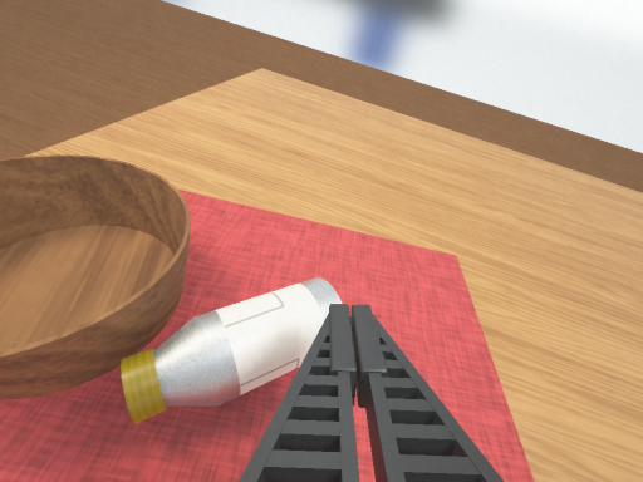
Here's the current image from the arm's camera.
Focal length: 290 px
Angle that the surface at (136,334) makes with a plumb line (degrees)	10
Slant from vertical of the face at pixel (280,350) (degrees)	40
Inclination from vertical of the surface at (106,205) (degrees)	10
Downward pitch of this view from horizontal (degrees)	42
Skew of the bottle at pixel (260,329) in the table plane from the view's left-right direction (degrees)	30
